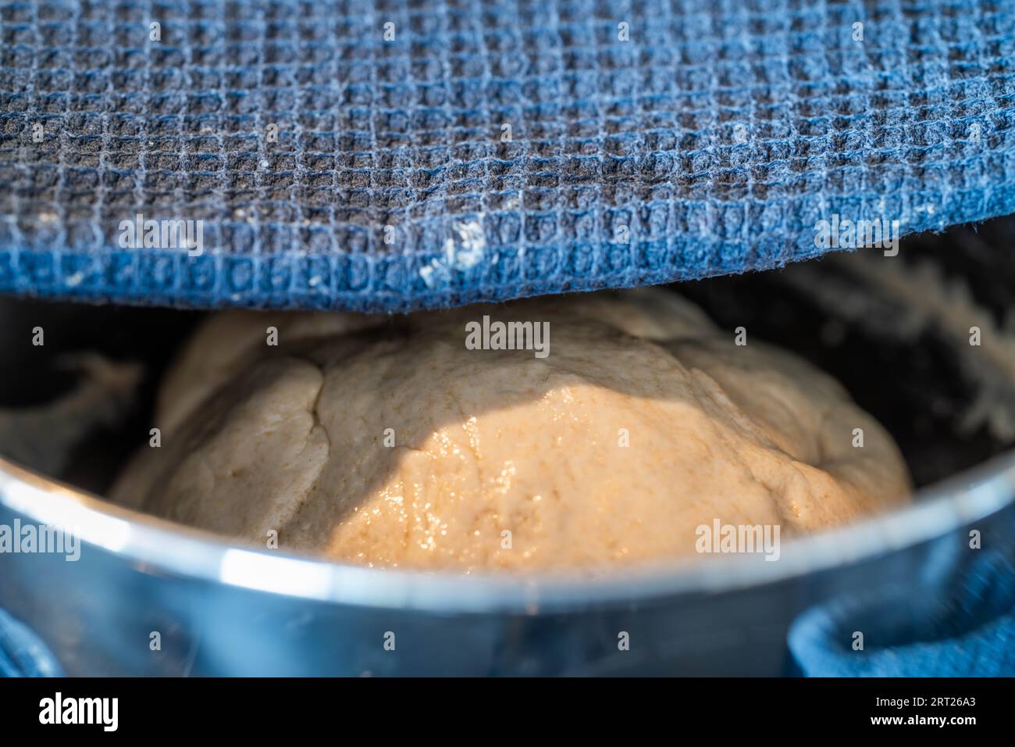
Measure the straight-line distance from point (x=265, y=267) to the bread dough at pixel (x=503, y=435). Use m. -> Looks like 0.061m.
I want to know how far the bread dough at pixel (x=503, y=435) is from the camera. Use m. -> It's 0.283m away.
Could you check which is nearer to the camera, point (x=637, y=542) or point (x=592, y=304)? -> point (x=637, y=542)
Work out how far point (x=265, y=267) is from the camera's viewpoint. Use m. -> Depth: 0.257m.
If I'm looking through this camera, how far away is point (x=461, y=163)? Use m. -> Point (x=461, y=163) sits about 0.274m away.
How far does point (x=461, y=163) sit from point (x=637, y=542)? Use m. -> Roughly 0.083m.
